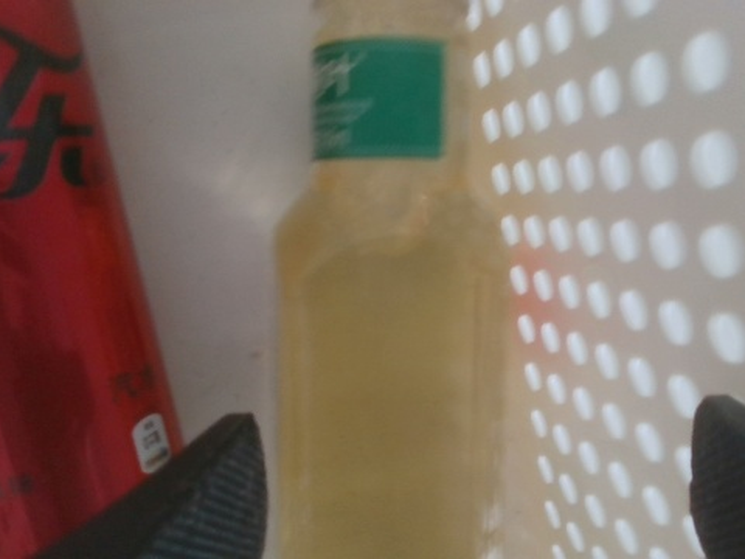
To open up space between the gripper and the juice bottle at x=384, y=312, which way should the gripper move sideways?
right

Looking across the image horizontally, which side of the can at x=41, y=280 are the gripper fingers on?
right

To reach the can at x=41, y=280, does the gripper need to move down or up in the image?
up

